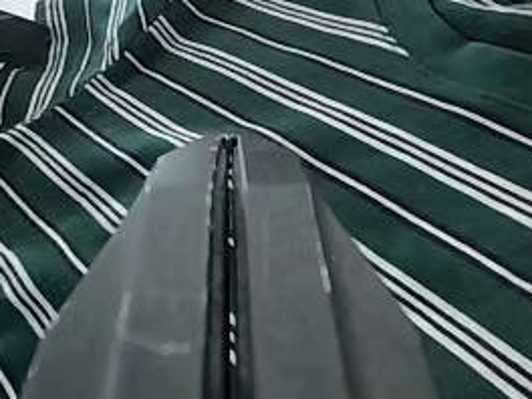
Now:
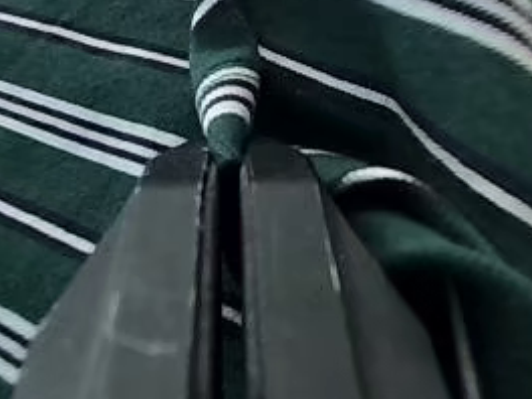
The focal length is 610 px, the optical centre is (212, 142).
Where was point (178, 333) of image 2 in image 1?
on the gripper
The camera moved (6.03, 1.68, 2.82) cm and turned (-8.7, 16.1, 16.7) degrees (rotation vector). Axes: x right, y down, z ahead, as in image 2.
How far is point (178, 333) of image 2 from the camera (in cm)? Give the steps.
Match in image 1: it moves with the camera, so can't triangulate
Depth ≈ 5.8 cm
